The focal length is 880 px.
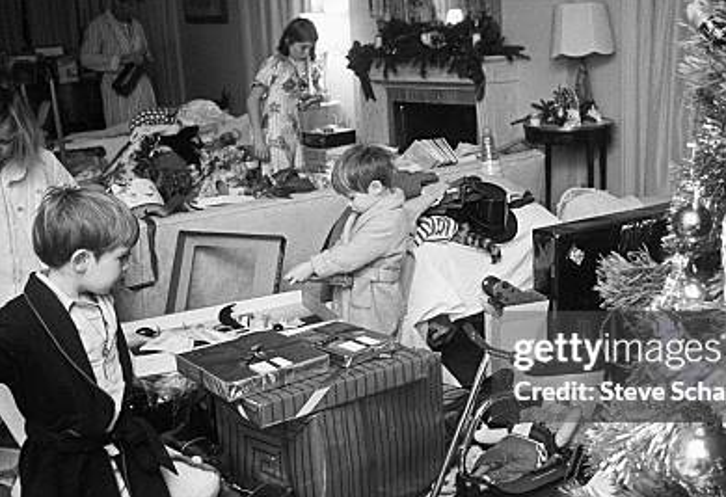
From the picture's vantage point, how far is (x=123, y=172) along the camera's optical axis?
3.81 meters

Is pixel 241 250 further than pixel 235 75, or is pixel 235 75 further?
pixel 235 75

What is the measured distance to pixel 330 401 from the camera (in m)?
2.06

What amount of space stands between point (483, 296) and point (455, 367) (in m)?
0.29

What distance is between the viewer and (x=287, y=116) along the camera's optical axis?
464 centimetres

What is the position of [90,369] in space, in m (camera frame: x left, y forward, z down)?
(0.51, 1.67, 0.23)

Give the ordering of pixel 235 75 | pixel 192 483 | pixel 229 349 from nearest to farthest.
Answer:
pixel 192 483
pixel 229 349
pixel 235 75

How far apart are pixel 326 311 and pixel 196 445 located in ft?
1.92

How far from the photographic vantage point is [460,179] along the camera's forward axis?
3.78 m

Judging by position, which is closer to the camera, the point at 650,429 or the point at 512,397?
the point at 650,429

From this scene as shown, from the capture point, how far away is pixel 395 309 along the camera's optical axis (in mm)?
3044

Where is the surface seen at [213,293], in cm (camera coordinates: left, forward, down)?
(56, 331, 17)

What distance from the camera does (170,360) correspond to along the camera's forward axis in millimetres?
2493

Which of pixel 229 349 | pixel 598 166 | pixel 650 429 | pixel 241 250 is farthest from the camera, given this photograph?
pixel 598 166

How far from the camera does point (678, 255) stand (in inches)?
45.8

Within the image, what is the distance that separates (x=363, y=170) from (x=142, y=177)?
1300 millimetres

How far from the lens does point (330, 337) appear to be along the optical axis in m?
2.29

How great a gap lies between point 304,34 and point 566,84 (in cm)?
174

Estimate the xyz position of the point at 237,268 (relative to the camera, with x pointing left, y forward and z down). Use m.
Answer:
(0.46, 3.28, 0.08)

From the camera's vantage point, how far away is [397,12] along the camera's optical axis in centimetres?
616

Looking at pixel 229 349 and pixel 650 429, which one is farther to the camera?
pixel 229 349

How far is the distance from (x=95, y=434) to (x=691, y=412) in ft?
3.65

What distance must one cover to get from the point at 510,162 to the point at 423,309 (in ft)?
5.49
